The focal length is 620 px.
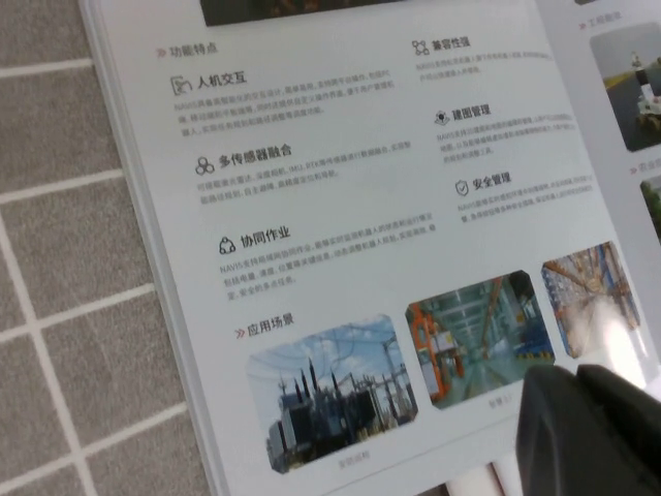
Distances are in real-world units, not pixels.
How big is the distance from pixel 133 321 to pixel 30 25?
4.60 inches

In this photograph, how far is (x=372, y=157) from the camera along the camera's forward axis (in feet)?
0.835

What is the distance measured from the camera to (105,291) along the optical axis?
0.743ft

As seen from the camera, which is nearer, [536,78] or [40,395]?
[40,395]

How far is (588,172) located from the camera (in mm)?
293

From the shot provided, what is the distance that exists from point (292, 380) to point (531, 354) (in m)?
0.103

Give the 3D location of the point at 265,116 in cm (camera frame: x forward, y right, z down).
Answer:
(24.1, -2.3, -5.4)

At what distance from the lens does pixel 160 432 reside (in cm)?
22.3

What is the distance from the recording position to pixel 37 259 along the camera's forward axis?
0.220 metres

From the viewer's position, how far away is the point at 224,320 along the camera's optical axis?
22.2cm

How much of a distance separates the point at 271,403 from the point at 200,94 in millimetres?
116

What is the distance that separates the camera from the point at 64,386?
215 mm

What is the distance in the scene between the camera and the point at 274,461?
0.700 ft

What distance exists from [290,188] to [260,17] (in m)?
0.072

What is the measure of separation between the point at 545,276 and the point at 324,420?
0.383 feet

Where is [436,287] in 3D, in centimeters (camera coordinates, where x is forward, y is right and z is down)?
(24.8, 4.4, 1.2)

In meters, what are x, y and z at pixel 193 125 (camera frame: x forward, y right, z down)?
(0.230, -0.049, -0.048)

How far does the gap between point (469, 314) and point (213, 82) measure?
0.135 meters

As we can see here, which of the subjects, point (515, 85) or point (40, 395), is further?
point (515, 85)

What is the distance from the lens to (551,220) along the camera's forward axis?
0.277 m
